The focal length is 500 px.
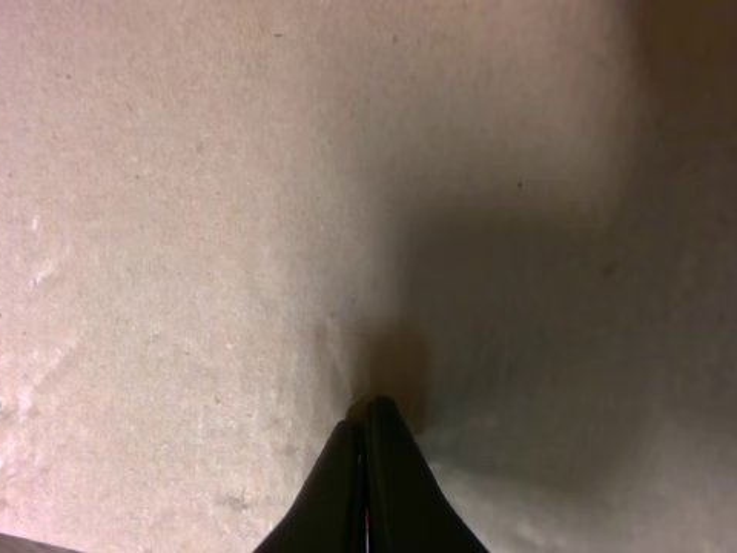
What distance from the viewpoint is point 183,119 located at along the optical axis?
0.104 meters

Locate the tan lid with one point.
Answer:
(155, 231)

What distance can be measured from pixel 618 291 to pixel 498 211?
0.082 ft

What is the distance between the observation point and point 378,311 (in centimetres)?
9.9

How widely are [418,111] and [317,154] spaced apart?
0.069ft

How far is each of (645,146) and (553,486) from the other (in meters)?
0.064

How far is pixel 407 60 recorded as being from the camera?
90 millimetres

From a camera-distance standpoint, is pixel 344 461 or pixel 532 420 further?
pixel 532 420

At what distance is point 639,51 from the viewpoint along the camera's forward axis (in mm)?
81

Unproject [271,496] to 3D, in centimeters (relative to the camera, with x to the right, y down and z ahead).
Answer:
(-2.2, 5.0, 11.2)

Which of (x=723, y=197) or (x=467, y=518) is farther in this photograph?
(x=467, y=518)

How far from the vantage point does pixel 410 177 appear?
0.093 metres

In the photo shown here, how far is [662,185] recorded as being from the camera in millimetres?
82

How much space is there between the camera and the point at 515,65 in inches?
3.37

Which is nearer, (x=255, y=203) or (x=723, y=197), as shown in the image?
(x=723, y=197)

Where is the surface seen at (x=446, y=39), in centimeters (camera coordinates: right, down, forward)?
(1.4, -4.2, 8.8)

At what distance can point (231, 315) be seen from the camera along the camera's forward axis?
0.108m
